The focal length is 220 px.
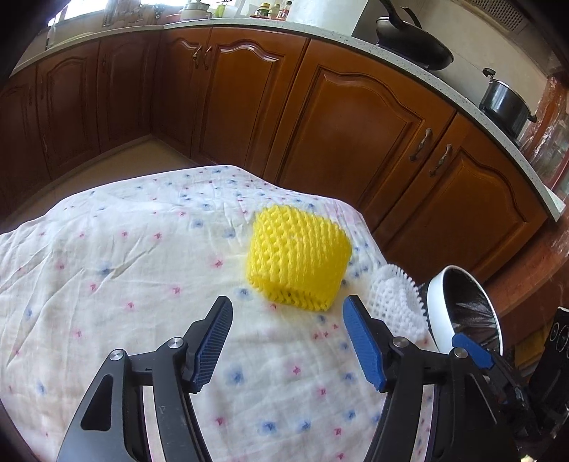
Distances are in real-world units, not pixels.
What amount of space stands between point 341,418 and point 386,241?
0.629 metres

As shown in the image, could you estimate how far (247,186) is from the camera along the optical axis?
0.382 metres

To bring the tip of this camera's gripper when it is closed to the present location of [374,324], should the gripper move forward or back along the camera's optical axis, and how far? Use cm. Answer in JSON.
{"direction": "back", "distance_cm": 4.3}

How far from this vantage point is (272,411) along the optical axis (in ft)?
0.458

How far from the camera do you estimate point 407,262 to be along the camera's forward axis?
681mm

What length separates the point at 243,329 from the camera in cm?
18.0

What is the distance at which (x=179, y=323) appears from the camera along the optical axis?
6.41 inches

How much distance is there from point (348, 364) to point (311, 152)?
0.621 metres

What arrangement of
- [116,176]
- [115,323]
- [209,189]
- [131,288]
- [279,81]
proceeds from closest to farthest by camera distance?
[115,323], [131,288], [209,189], [279,81], [116,176]

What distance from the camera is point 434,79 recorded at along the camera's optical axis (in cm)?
32.7

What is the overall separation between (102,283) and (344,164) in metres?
0.643

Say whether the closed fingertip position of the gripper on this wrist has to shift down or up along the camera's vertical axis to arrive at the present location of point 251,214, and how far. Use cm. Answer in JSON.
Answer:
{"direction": "up", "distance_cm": 6.6}

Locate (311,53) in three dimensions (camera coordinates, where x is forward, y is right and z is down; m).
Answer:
(0.458, 0.066, -0.534)

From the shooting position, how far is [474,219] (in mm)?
463

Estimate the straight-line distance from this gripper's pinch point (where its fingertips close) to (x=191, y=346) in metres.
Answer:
0.069

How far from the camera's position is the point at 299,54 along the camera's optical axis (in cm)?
47.3

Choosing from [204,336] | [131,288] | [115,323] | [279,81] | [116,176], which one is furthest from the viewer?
[116,176]

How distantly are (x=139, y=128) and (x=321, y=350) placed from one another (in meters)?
1.431

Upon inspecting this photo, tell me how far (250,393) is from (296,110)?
695 millimetres

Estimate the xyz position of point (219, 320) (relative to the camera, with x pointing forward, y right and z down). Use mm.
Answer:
(97, -33, 38)

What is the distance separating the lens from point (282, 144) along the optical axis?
2.287 feet

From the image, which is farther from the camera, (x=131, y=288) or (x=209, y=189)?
(x=209, y=189)

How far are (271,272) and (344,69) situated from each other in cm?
58.4

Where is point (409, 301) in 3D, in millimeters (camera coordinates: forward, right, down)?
(178, 112, 57)

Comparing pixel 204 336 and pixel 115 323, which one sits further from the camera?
pixel 115 323

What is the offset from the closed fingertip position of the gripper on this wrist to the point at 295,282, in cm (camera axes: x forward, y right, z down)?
(3.7, 0.6, -0.3)

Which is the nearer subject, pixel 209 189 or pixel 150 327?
pixel 150 327
